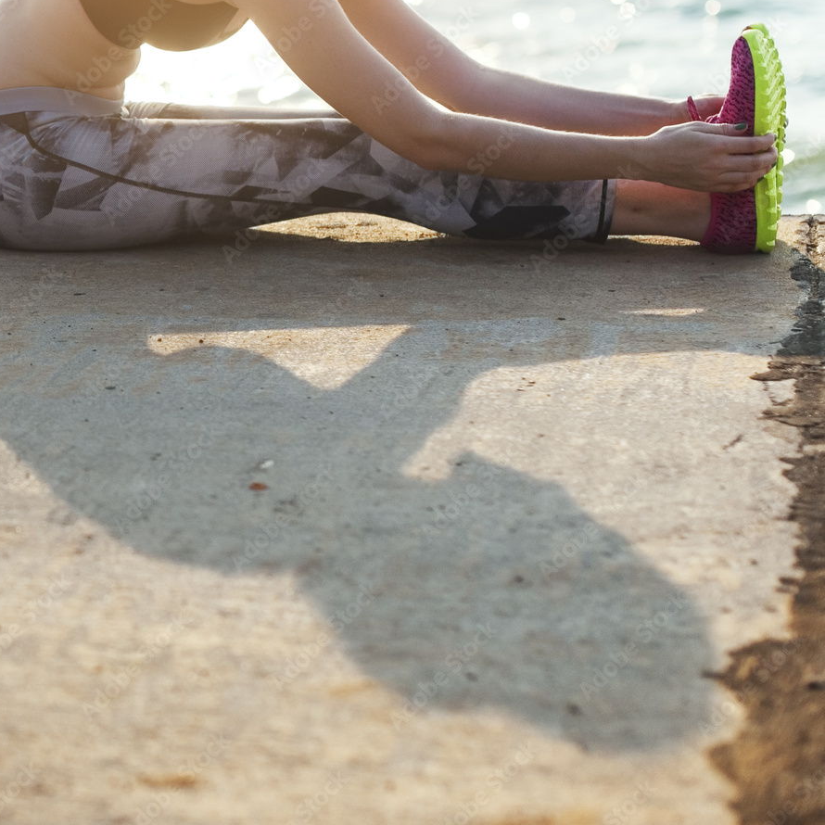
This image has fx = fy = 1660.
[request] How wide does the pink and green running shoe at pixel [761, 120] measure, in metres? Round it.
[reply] 0.1 metres
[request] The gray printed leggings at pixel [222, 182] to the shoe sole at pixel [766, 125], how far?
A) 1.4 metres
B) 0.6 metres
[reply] B
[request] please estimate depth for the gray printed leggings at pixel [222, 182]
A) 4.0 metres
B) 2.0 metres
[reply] B
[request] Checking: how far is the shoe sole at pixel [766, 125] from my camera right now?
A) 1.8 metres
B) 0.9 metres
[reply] A
